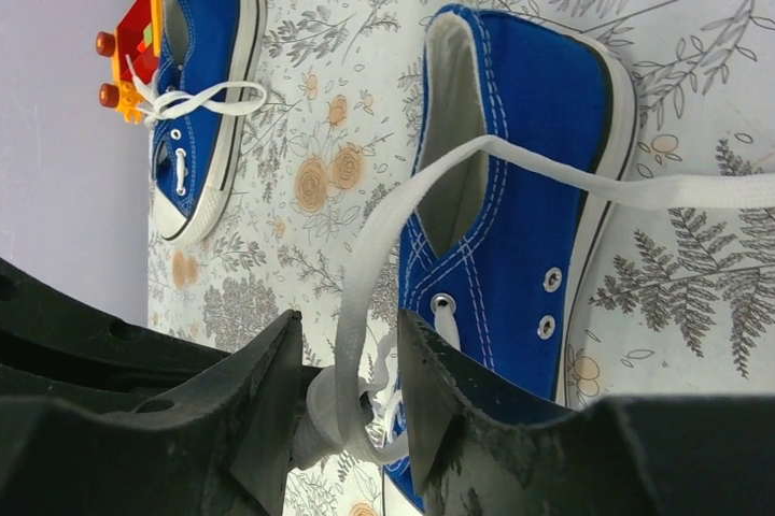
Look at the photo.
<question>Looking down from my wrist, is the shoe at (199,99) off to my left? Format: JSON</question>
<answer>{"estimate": true}</answer>
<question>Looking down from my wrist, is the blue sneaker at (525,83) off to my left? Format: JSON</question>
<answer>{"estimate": false}</answer>
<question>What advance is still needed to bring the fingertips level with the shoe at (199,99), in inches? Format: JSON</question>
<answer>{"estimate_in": 10.0}</answer>
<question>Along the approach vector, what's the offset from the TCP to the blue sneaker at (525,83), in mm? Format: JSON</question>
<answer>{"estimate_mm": 51}</answer>
